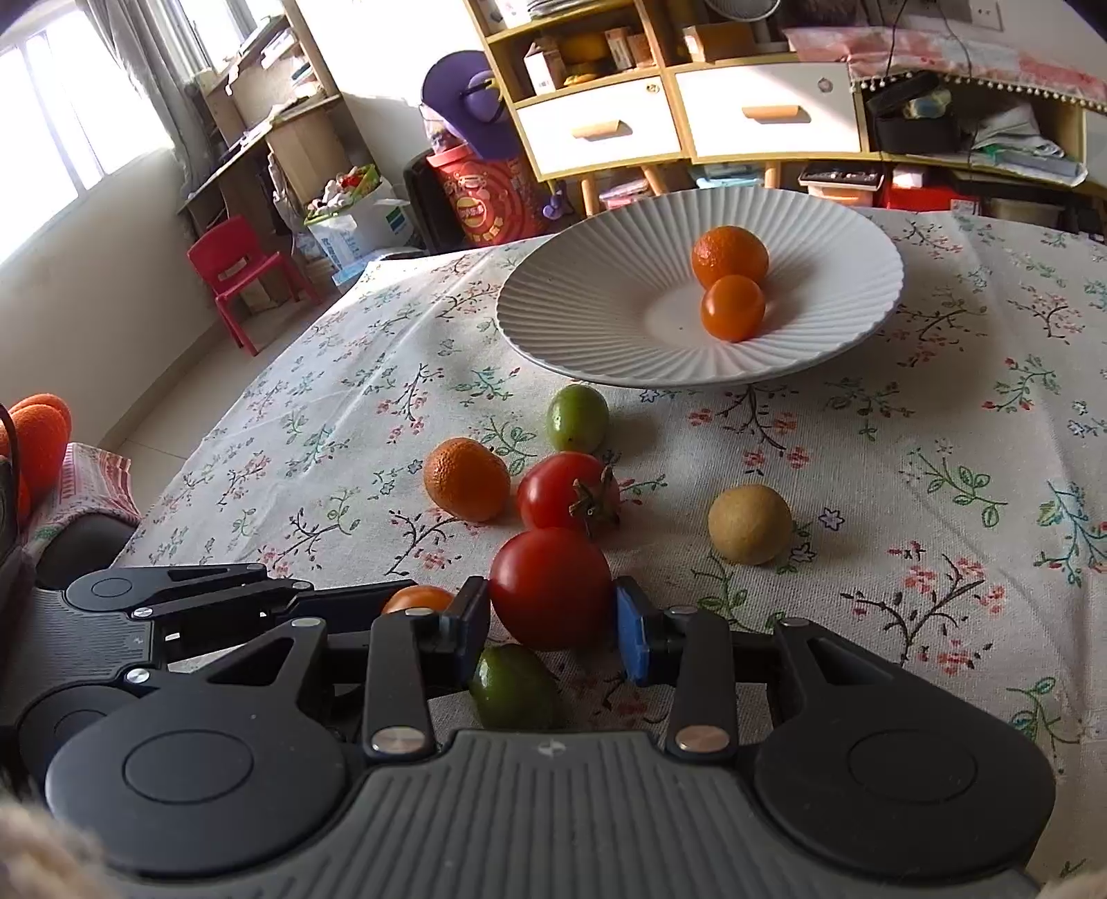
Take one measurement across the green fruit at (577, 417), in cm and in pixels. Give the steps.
Actual span ≈ 2.5 cm
Endpoints: (546, 415), (608, 420)
Span in the image = sqrt((608 - 546)^2 + (420 - 415)^2) = 62 px
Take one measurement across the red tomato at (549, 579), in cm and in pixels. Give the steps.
Actual span ≈ 3.5 cm
Endpoints: (543, 529), (559, 649)
Span in the image = sqrt((559 - 543)^2 + (649 - 529)^2) = 121 px
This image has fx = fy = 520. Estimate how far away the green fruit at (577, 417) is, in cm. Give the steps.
Distance = focal length * actual span / span in the image = 520 * 2.5 / 62 = 21.0 cm
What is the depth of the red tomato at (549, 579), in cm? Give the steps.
Distance = focal length * actual span / span in the image = 520 * 3.5 / 121 = 15.0 cm
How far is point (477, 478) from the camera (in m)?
0.194
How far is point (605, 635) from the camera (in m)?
0.154
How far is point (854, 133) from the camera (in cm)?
68.9
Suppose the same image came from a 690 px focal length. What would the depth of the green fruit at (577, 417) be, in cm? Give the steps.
Distance = focal length * actual span / span in the image = 690 * 2.5 / 62 = 27.8 cm
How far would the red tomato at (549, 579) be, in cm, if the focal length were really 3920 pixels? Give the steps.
Distance = focal length * actual span / span in the image = 3920 * 3.5 / 121 = 113.4 cm
